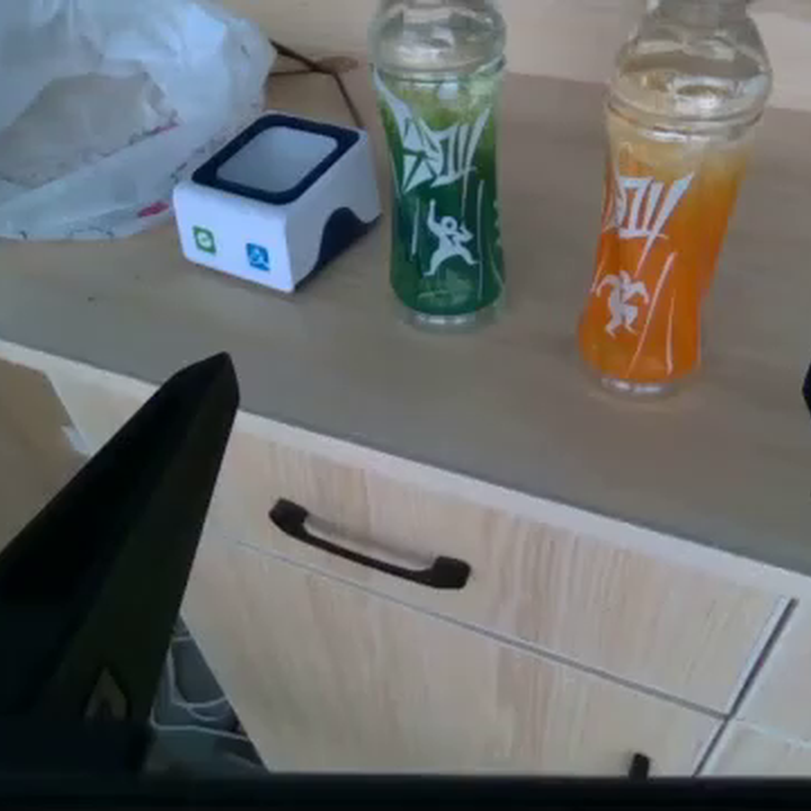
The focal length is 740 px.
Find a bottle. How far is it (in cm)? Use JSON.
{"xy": [688, 97], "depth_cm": 28.1}
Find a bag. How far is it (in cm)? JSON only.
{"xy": [73, 102], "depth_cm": 70.2}
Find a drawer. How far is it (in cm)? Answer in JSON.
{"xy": [372, 688], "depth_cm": 65.5}
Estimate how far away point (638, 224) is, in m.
0.320
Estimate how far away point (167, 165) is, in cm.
55.3
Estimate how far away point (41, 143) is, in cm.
66.5
